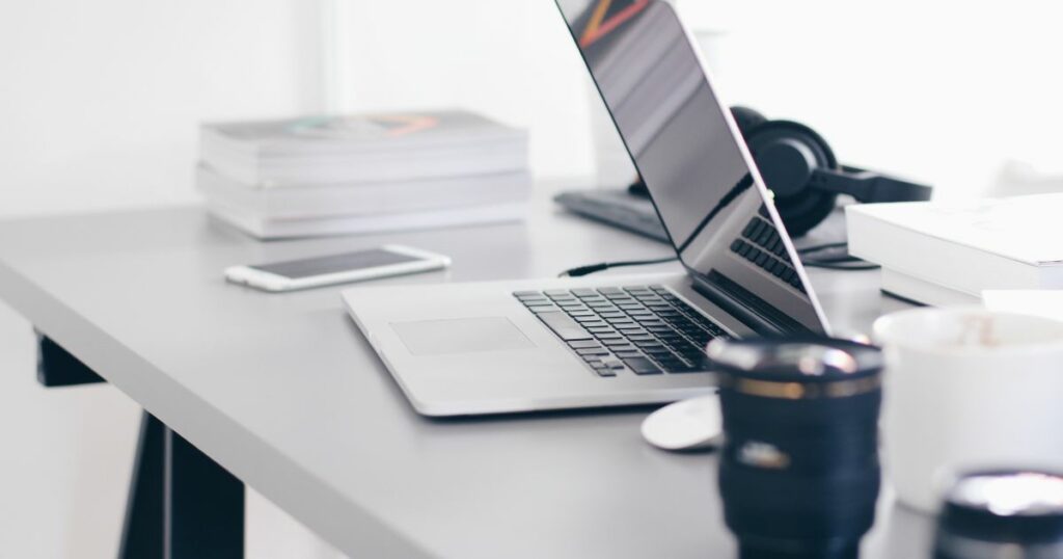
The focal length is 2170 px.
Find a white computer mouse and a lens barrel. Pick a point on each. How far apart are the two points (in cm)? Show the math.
White computer mouse: pixel (685, 425), depth ≈ 112.5 cm
Lens barrel: pixel (799, 445), depth ≈ 91.0 cm
Gap across the image ≈ 3.3 cm
Depth gap = 112.5 − 91.0 = 21.5 cm
Total distance = √(gap across the image² + depth gap²) = √(3.3² + 21.5²) = 21.8 cm
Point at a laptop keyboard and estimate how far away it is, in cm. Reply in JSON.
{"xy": [626, 328], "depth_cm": 132.8}
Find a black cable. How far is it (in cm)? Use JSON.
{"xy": [611, 265], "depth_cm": 157.7}
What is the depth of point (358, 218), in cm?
178.9
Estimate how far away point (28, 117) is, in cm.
209.0
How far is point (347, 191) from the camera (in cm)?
178.0
